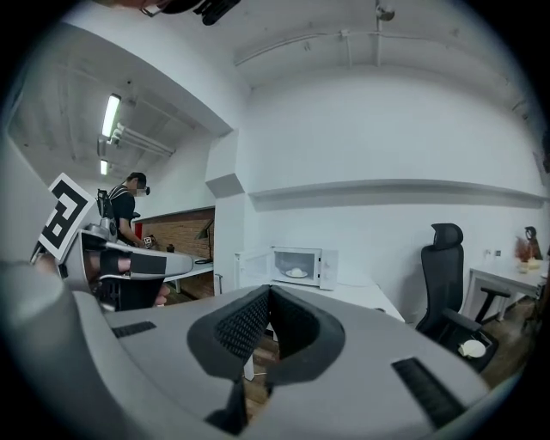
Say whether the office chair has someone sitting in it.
No, it has no one in it.
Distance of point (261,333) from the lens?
8.3cm.
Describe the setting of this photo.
It is an indoor room with white walls, white tables and a black office chair.
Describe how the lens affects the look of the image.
The wide fisheye lens bends straight lines and leaves dark, rounded corners.
